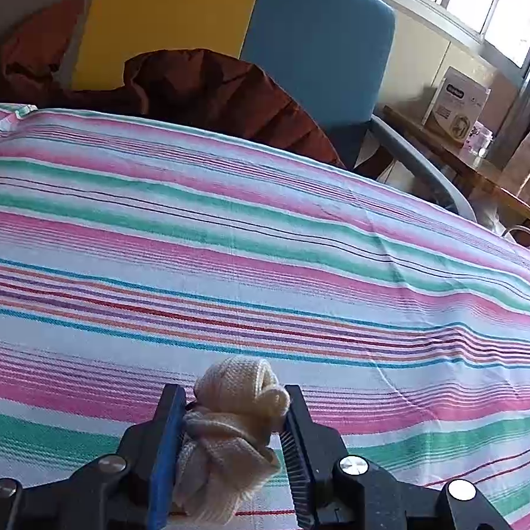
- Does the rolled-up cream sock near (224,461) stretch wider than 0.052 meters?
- No.
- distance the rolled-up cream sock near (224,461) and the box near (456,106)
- Around 1.208 meters.
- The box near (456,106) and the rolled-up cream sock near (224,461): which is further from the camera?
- The box.
